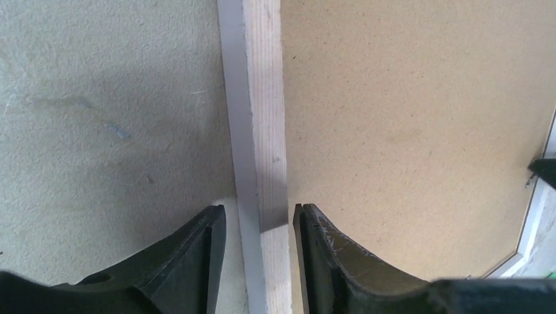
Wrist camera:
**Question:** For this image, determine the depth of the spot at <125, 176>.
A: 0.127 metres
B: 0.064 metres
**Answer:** A

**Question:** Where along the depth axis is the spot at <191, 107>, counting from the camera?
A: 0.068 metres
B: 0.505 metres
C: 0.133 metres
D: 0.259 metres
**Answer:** C

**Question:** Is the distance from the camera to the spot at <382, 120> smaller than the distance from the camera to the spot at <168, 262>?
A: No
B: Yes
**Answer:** A

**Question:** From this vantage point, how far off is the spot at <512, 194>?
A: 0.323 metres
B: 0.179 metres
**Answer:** A

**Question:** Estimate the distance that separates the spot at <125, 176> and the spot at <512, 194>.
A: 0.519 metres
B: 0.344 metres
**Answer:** B

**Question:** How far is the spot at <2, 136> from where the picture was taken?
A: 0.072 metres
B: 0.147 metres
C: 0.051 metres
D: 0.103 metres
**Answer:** D

